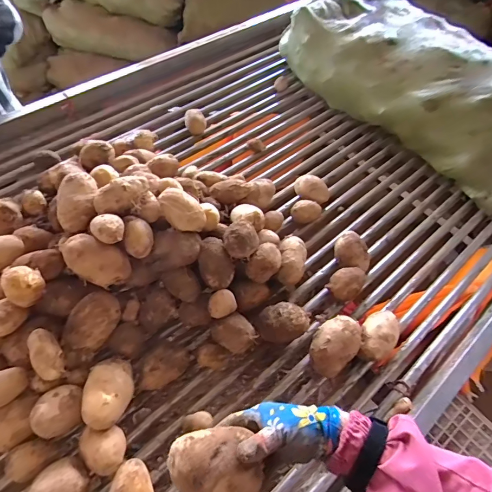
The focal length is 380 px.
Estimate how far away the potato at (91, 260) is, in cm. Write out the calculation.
Endpoints: (60, 245), (129, 276)
Real size ≈ 12.0 cm
Apparent size = √((129 − 60)² + (276 − 245)²) = 76 px
Distance from the camera = focal length × real size / apparent size = 380 × 12.0 / 76 = 60.0 cm
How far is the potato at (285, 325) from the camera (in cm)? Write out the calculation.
Endpoints: (254, 323), (310, 323)
Real size ≈ 9.6 cm
Apparent size = 310 − 254 = 56 px
Distance from the camera = focal length × real size / apparent size = 380 × 9.6 / 56 = 65.1 cm
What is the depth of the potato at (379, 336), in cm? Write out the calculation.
Endpoints: (380, 310), (380, 362)
Real size ≈ 8.9 cm
Apparent size = 362 − 310 = 52 px
Distance from the camera = focal length × real size / apparent size = 380 × 8.9 / 52 = 65.0 cm
